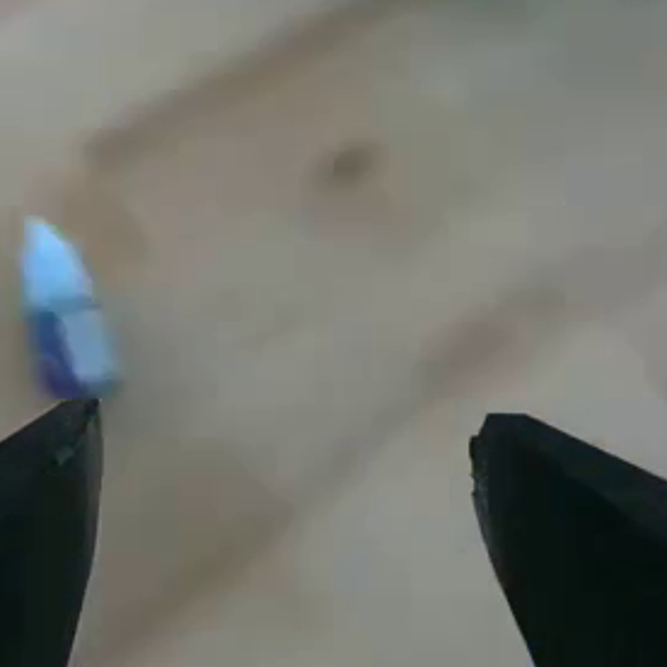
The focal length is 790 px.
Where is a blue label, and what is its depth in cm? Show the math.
Location: (71, 325)
Edge pixels: (26, 316), (91, 299)
Size in the image = sqrt((91 - 26)**2 + (316 - 299)**2) = 67 px
True size ~ 1.8 cm
Depth = focal length * true size / size in the image = 790 * 1.8 / 67 = 21.2 cm
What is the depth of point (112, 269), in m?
0.226
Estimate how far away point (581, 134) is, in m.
0.262
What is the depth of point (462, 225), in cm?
24.8
